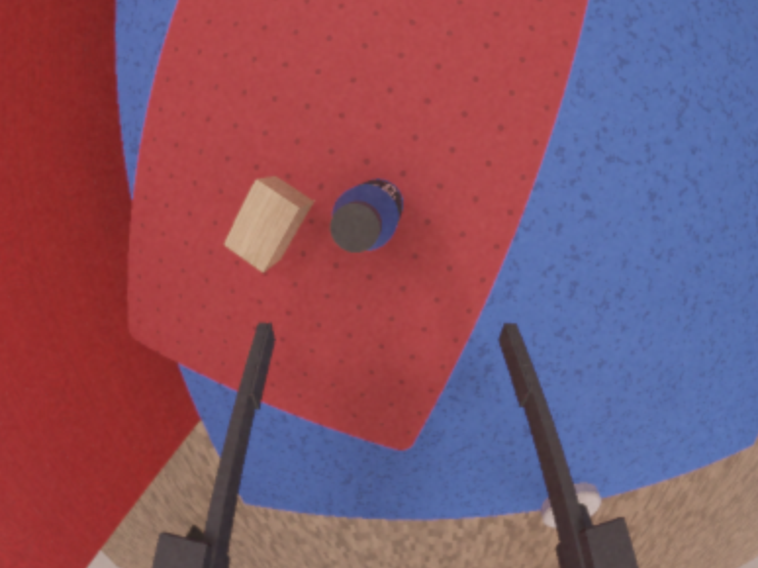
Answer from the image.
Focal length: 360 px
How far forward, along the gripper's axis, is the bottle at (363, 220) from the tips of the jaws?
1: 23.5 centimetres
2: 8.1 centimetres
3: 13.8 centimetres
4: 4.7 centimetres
2
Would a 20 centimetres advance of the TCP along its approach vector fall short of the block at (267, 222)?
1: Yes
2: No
2
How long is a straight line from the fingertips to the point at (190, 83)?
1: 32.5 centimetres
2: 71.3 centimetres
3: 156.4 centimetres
1
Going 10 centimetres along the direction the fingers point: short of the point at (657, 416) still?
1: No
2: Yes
1
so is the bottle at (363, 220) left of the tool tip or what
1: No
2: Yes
2
